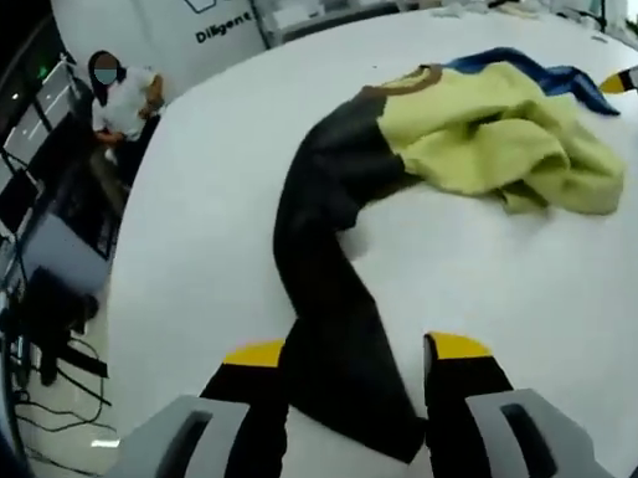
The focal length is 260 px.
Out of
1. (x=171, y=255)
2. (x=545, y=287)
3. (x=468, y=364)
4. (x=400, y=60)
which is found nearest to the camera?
(x=468, y=364)

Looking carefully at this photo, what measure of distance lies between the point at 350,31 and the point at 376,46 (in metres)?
0.289

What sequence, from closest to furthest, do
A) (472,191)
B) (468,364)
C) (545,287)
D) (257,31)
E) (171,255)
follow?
1. (468,364)
2. (545,287)
3. (472,191)
4. (171,255)
5. (257,31)

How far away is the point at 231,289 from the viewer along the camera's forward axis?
0.655ft

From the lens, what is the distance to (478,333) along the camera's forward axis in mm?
126

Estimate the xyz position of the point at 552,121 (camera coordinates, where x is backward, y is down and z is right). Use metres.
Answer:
(-0.126, -0.088, 0.177)

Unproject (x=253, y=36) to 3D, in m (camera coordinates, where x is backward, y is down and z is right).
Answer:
(-1.855, -1.827, -0.671)

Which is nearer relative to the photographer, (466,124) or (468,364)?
(468,364)

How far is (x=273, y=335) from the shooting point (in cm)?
16.7

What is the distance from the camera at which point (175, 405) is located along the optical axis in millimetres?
59

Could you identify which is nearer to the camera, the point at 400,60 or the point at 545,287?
the point at 545,287

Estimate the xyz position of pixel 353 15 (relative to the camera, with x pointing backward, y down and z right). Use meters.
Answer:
(-1.808, -2.087, 0.251)

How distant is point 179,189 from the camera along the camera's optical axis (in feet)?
1.057

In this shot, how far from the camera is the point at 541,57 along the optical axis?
29.8 cm

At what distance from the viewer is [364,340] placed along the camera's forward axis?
134 millimetres

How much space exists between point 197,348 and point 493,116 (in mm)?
321

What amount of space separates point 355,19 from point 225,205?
2.609m

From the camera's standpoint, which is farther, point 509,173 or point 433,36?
point 433,36

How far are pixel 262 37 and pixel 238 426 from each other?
8.822 ft

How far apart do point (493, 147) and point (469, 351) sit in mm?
168

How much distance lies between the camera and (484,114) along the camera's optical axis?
7.24 inches

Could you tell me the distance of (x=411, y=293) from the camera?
0.155 metres

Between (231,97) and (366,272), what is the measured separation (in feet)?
1.689
